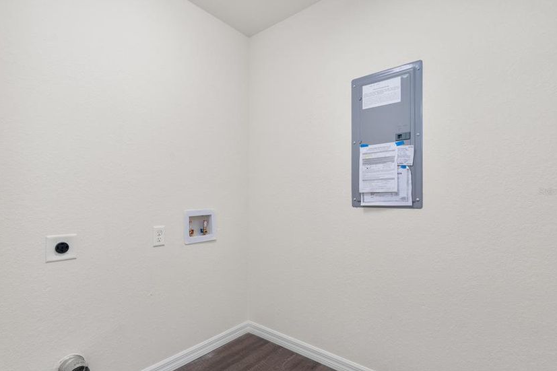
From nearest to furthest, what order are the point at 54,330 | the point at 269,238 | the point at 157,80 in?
the point at 54,330
the point at 157,80
the point at 269,238

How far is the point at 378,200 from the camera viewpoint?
1664mm

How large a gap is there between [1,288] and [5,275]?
0.06m

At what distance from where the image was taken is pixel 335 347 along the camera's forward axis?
5.97ft

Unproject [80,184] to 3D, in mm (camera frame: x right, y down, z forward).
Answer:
(-996, -6, 1413)

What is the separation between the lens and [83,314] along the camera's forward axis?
1408 mm

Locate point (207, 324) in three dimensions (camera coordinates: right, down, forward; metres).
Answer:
(-0.50, 0.98, 1.98)

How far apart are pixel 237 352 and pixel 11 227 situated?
1.52 m

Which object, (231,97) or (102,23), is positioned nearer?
(102,23)

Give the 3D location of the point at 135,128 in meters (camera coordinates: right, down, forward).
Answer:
(-0.83, -0.32, 1.64)

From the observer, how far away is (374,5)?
1.73 meters

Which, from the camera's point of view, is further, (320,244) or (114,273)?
(320,244)

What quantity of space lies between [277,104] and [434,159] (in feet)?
3.78

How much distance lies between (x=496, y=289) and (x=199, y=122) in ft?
6.26

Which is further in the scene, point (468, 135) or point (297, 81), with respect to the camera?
point (297, 81)

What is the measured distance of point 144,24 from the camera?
1.69m

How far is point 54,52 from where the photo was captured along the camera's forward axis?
4.42ft

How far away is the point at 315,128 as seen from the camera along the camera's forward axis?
6.41 ft

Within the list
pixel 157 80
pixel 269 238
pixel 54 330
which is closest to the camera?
pixel 54 330

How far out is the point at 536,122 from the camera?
50.5 inches

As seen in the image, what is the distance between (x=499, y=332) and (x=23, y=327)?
2.14m

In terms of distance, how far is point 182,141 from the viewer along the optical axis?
1.86 meters

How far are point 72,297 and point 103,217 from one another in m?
0.41
